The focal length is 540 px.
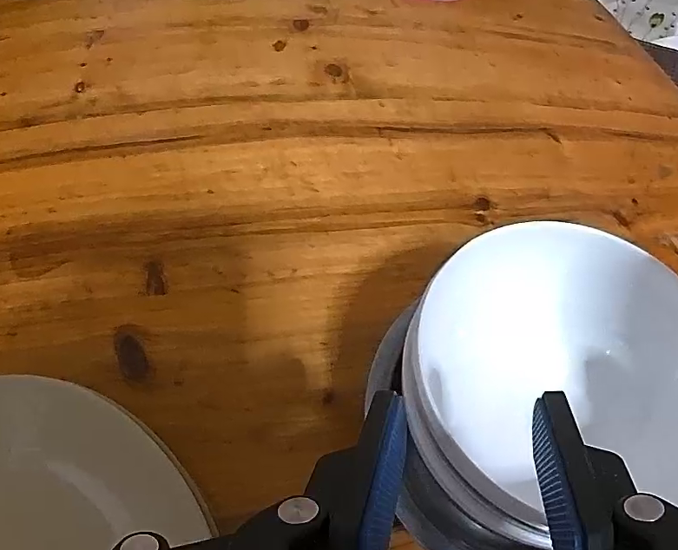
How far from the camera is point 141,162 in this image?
0.903 ft

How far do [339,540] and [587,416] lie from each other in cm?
11.4

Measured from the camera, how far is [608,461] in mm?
85

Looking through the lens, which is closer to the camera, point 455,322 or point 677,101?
point 455,322

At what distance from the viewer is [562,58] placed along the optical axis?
39.0cm

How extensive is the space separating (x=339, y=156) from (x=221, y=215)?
0.245 feet

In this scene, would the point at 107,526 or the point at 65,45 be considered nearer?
the point at 107,526

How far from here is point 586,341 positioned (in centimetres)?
16.4

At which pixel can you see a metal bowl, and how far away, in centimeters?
(469, 536), 12.9 centimeters

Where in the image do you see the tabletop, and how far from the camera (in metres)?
[208, 140], 0.289 metres

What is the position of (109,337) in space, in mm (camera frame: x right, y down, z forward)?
(-102, 26, 218)

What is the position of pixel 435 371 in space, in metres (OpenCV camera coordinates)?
(0.025, 0.026, 0.139)

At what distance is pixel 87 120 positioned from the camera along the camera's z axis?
0.954 feet

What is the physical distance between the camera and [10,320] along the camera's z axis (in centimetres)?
21.6

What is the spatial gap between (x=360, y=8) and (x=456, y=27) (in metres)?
0.080

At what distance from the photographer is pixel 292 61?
339 mm

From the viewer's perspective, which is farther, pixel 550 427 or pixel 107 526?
pixel 107 526

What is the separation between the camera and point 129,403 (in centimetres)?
20.2

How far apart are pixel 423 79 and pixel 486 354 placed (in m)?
0.247
